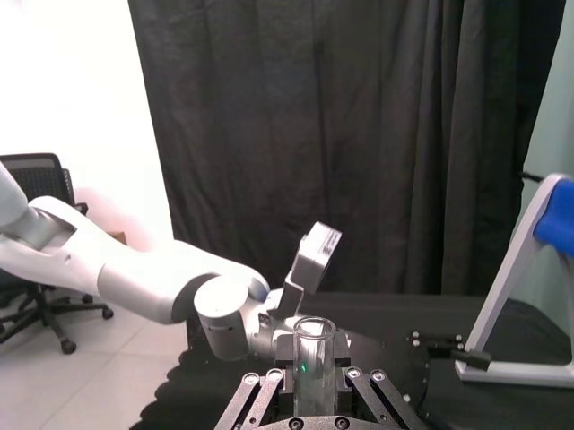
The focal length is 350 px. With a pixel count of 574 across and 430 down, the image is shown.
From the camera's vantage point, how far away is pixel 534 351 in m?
0.521

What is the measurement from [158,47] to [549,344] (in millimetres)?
1352

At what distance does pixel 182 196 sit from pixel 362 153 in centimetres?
66.2

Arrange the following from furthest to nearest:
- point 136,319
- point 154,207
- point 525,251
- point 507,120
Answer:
point 154,207, point 136,319, point 507,120, point 525,251

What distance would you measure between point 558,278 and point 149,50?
4.837 ft

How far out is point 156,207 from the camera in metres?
2.210

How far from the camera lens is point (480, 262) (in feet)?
2.588

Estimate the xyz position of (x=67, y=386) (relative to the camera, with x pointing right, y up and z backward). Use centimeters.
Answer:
(-96.0, -71.6, -150.7)

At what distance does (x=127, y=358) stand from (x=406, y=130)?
1.592 metres

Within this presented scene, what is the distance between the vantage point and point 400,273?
114.3 centimetres

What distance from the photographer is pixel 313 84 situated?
1100 mm

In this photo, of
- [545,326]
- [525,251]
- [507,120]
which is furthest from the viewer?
[507,120]

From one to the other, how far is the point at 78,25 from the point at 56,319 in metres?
1.695

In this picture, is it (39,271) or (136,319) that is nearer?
(39,271)

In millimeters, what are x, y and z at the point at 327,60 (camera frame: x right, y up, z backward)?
(114, 492, -1077)

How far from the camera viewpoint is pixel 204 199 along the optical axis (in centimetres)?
132.8

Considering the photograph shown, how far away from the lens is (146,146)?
2.105 m

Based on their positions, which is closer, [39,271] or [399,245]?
[39,271]

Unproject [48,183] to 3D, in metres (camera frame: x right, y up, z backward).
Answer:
(-1.409, 0.219, -2.041)

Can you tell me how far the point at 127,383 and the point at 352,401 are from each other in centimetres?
167.8

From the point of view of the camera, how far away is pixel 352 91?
3.564 feet

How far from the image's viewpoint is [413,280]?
1017 mm

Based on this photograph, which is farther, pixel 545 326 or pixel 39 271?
pixel 545 326
